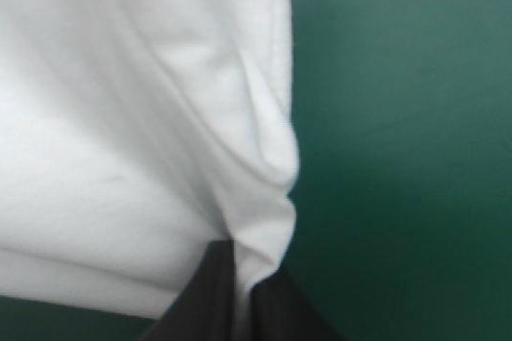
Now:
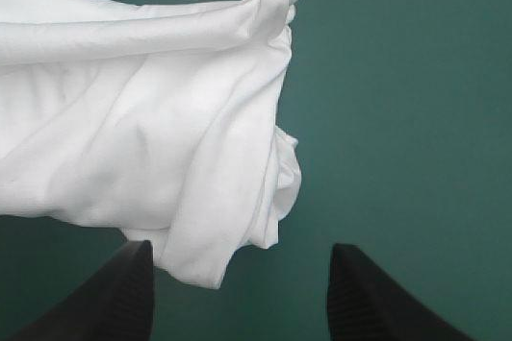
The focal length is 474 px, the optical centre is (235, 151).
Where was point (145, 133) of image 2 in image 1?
out of view
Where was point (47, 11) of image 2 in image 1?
out of view
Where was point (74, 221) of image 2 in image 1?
out of view
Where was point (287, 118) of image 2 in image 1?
out of view
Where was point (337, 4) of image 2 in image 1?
out of view
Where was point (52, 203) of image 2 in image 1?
out of view
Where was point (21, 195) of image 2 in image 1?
out of view
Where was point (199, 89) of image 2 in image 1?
out of view
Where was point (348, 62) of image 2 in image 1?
out of view
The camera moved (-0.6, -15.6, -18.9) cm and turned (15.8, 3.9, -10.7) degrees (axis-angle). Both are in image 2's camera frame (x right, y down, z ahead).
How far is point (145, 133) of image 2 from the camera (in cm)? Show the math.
In image 1: out of view, so can't triangulate
Estimated depth ≈ 24.8 cm
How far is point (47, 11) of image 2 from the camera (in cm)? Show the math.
In image 1: out of view, so can't triangulate
Estimated depth ≈ 27.6 cm
